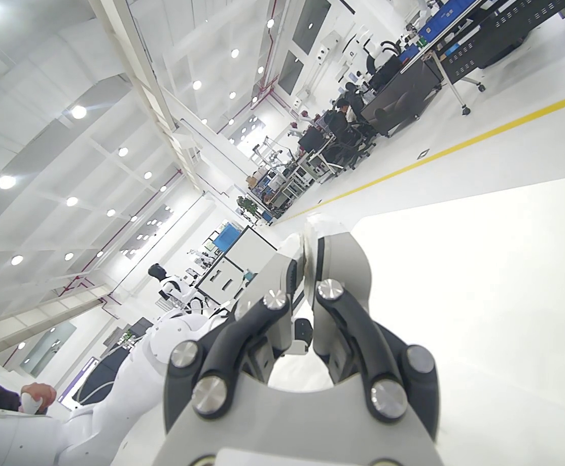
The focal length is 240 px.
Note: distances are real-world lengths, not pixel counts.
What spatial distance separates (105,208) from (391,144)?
18.928ft

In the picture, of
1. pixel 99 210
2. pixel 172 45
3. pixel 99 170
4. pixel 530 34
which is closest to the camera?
pixel 530 34

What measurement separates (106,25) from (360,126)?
14.015ft

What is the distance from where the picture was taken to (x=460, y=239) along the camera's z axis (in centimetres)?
38.6

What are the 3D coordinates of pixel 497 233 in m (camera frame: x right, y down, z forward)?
(0.310, 0.000, 0.331)

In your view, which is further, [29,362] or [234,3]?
[29,362]

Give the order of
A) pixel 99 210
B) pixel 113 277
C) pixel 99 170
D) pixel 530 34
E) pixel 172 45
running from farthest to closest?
pixel 113 277 → pixel 99 210 → pixel 99 170 → pixel 172 45 → pixel 530 34

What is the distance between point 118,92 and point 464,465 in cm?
495.6

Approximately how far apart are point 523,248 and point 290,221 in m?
5.150

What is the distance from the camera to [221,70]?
5377 millimetres

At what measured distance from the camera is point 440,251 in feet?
1.327

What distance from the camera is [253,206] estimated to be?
6.460m

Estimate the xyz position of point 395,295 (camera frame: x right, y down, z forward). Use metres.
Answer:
(0.201, 0.110, 0.427)

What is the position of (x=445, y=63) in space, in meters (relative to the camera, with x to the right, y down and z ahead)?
(1.483, -1.554, 2.065)

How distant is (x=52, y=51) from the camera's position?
2377 mm

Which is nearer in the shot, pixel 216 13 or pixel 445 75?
pixel 445 75

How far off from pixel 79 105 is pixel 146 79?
0.984 m

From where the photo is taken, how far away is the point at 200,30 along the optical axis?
383.8cm

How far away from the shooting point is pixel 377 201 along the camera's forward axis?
2.609 metres

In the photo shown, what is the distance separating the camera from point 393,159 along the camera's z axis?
3.173 metres

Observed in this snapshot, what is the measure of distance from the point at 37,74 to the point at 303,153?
15.973ft

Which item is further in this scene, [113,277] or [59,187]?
[113,277]

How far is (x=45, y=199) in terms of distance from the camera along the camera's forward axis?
3.726 m
